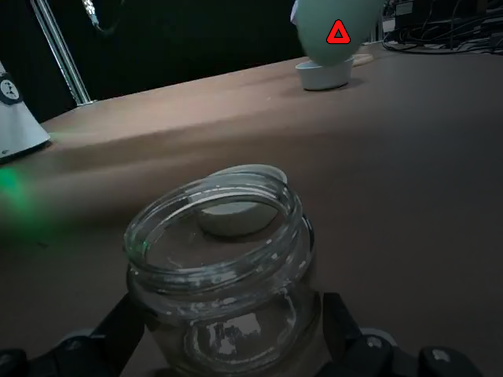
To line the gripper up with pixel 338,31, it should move 114 millimetres to the right and 225 millimetres up.
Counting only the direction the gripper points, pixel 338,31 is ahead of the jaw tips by 247 millimetres.
